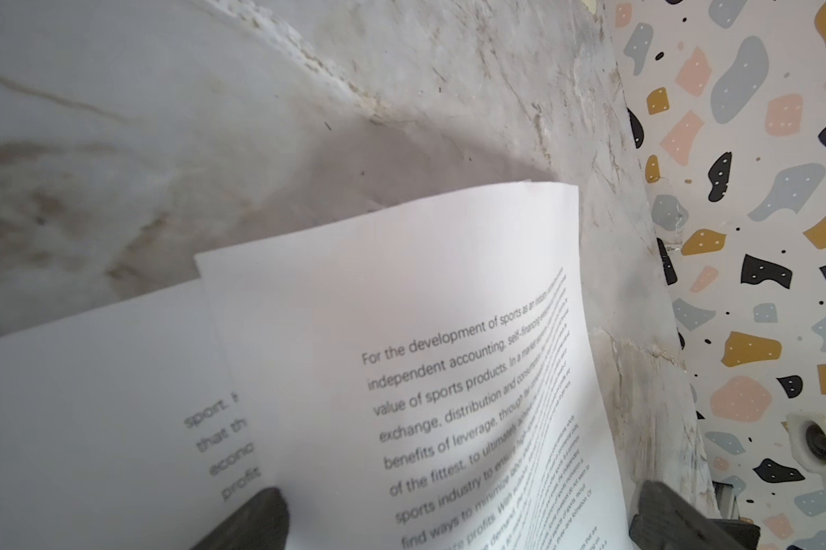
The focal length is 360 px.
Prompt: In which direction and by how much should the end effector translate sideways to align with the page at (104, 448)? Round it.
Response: Probably 7cm to the left.

